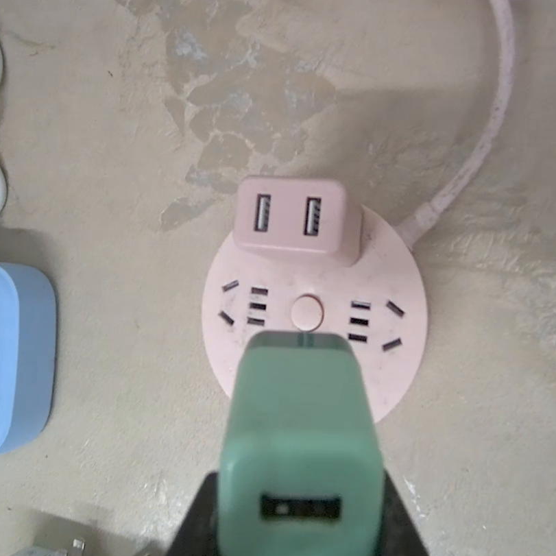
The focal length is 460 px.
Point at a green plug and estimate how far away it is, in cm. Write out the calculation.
Pixel: (302, 458)
Opposite edges: (218, 492), (382, 498)
Size in pixels = sqrt((382 - 218)^2 + (498 - 492)^2) = 164 px
True size ≈ 2.5 cm
Distance = focal length * true size / size in pixels = 460 * 2.5 / 164 = 7.0 cm
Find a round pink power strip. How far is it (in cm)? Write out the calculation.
Pixel: (366, 301)
Opposite edges: (205, 286), (427, 323)
Size in pixels = sqrt((427 - 205)^2 + (323 - 286)^2) = 225 px
True size ≈ 9.9 cm
Distance = focal length * true size / size in pixels = 460 * 9.9 / 225 = 20.2 cm
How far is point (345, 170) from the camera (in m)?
0.231
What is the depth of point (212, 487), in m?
0.086
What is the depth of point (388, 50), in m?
0.231
